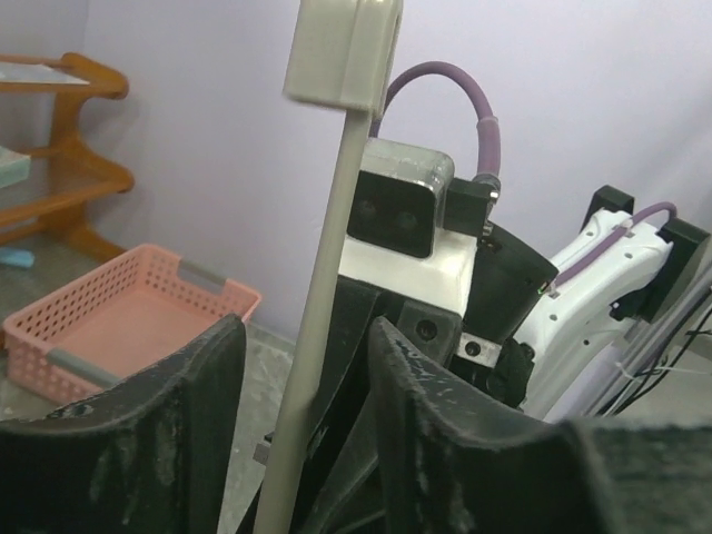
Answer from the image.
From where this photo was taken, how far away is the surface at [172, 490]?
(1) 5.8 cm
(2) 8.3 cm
2
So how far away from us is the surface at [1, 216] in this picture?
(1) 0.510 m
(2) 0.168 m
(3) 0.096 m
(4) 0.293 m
1
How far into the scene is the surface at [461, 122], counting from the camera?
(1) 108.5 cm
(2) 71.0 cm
2
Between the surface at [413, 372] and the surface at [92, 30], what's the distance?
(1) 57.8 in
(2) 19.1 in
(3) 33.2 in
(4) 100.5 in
3
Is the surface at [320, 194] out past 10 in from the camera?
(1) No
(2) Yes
2
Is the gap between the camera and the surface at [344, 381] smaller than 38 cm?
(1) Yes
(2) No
1
